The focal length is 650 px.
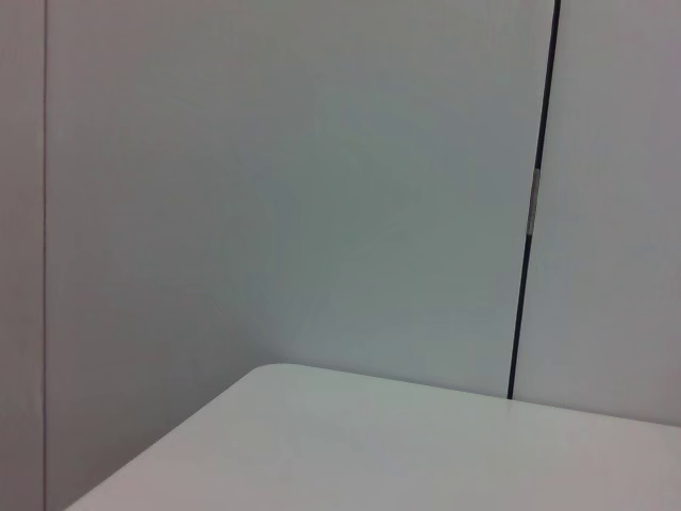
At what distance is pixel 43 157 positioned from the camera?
565 millimetres

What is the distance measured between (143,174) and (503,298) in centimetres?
30.6

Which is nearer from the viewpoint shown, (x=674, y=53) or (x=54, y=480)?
(x=674, y=53)

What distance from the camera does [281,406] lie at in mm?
444

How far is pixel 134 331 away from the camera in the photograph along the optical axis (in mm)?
565

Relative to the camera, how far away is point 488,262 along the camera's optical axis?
467 mm

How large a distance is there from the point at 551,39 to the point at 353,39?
135mm

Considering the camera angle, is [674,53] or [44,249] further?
[44,249]

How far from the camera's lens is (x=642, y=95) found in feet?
1.382

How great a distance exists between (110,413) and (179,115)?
0.895ft

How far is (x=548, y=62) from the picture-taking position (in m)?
0.431

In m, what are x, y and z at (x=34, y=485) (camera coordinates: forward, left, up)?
(0.614, 0.280, -0.214)

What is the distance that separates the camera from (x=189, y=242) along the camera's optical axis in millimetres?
536

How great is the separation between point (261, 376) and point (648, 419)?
0.918 ft

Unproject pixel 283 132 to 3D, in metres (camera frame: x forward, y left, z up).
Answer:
(0.496, 0.038, 0.096)

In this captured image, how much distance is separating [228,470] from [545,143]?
29.2cm

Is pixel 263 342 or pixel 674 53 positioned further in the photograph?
pixel 263 342

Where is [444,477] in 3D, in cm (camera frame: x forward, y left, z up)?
(35.5, -6.0, -11.9)

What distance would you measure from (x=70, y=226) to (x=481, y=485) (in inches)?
15.98

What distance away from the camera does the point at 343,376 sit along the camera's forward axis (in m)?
0.508

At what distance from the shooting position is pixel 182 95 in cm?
51.7
